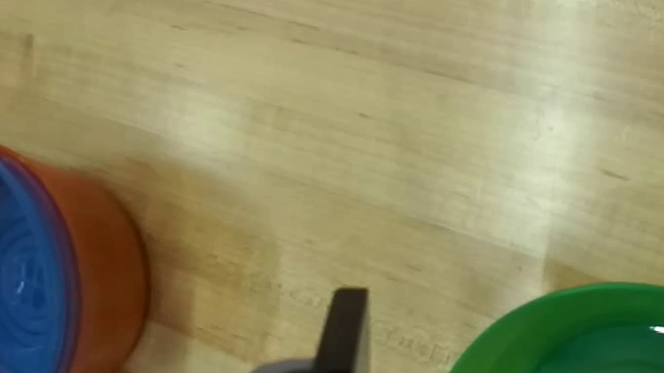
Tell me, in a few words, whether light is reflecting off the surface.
Yes, it is.
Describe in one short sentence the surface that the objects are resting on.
The objects are on a light-coloured, shiny wooden surface.
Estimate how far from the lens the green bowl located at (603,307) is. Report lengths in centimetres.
20.2
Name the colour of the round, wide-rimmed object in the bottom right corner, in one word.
Green
